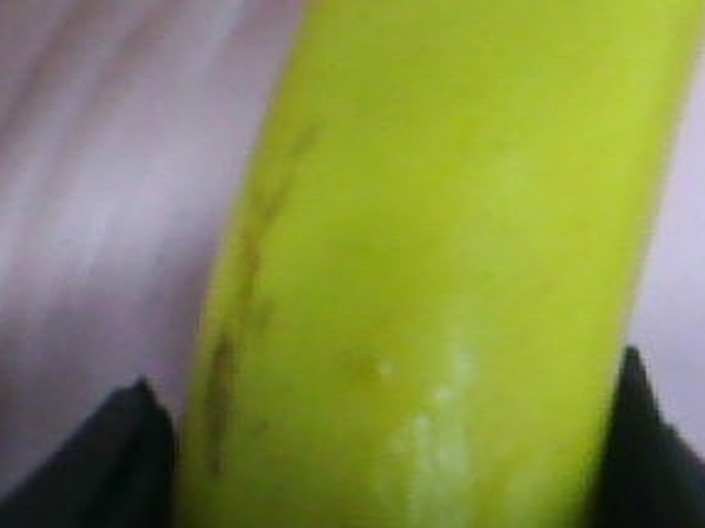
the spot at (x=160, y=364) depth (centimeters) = 13.6
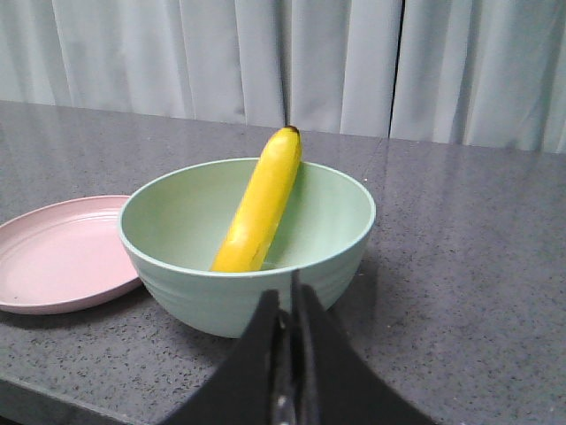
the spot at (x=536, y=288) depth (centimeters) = 40.4
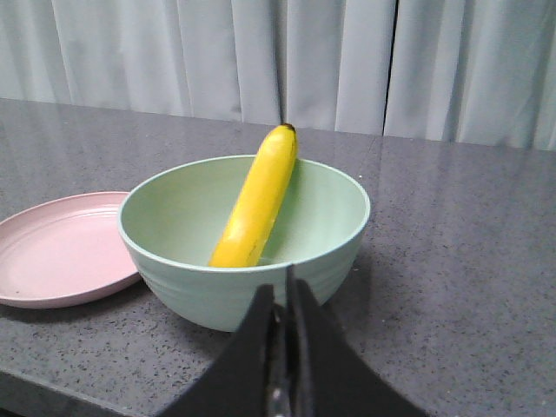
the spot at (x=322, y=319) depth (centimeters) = 9.2
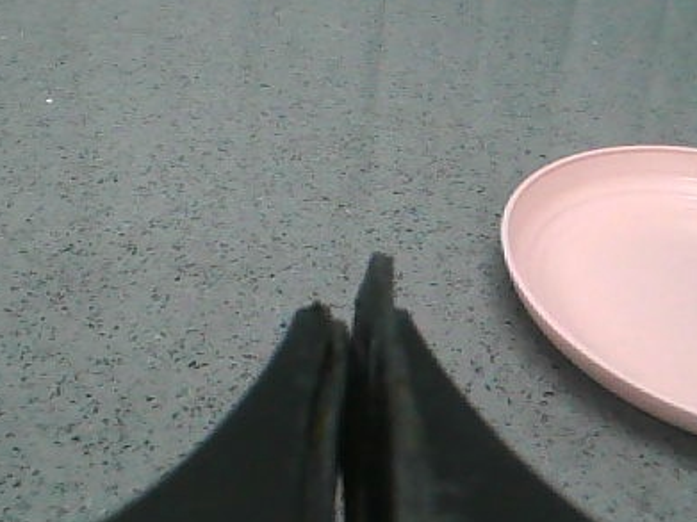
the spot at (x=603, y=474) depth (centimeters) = 31.1
